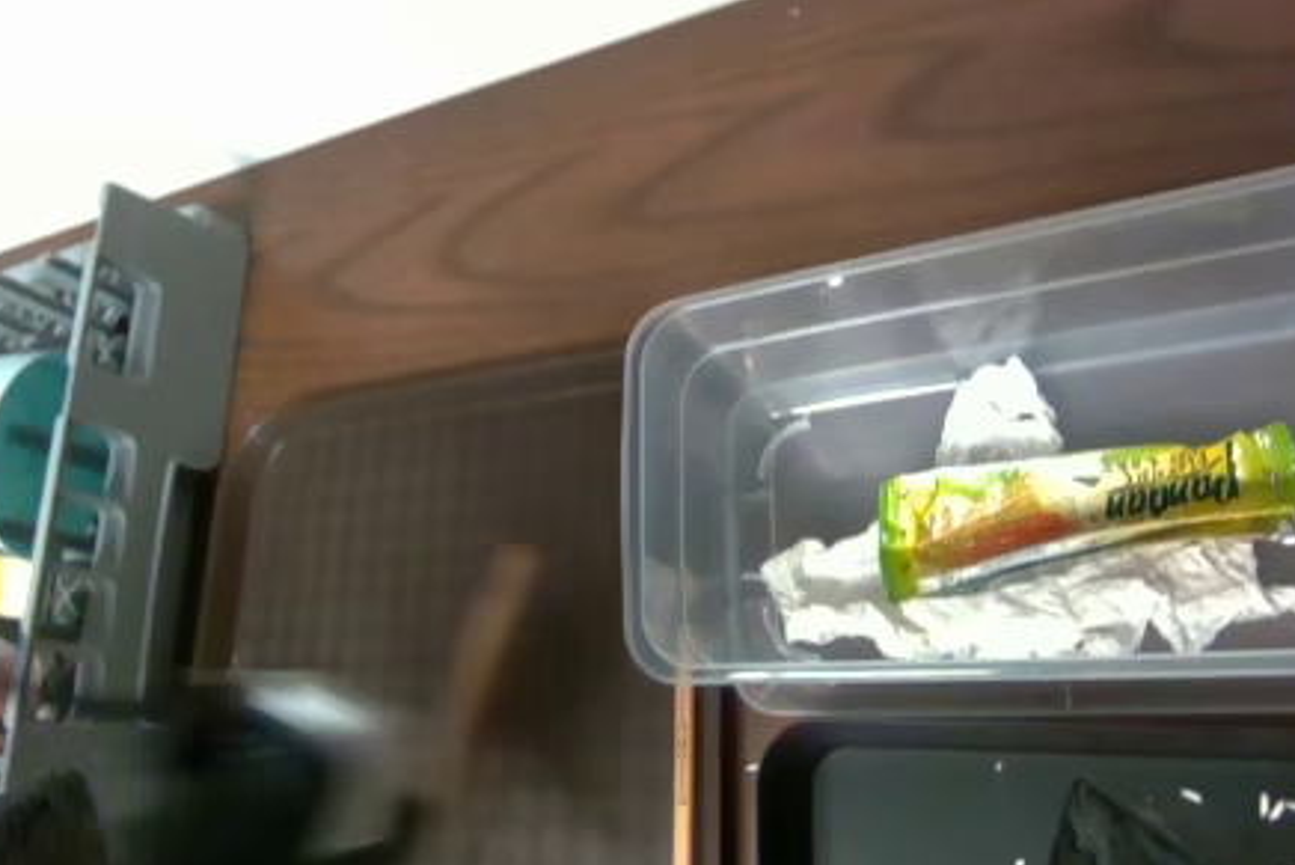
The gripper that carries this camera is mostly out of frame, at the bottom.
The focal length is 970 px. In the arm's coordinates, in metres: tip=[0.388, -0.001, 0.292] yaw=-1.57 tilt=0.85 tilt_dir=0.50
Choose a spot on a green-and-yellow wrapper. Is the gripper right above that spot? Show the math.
Green-and-yellow wrapper: pixel (978, 521)
Going straight down, the gripper lands at: (961, 815)
Gap right in the picture ≈ 0.020 m
Gap up in the picture ≈ 0.098 m
Picture right, in the arm's axes = (cos(yaw), sin(yaw)) = (cos(-1.57), sin(-1.57)) = (0.001, -1.000)
Picture up, in the arm's axes = (-sin(yaw), cos(yaw)) = (1.000, 0.001)
Move = gap right × picture right + gap up × picture up = 0.020 × (0.001, -1.000) + 0.098 × (1.000, 0.001) = (0.098, -0.020) m
Target = tip + move = (0.388, -0.001) + (0.098, -0.020) = (0.486, -0.021) m
Length of the move = √(0.098² + (-0.020)²) = 0.100 m
Lined up (within 0.02 m)? 0.100 ≥ 0.02, so no
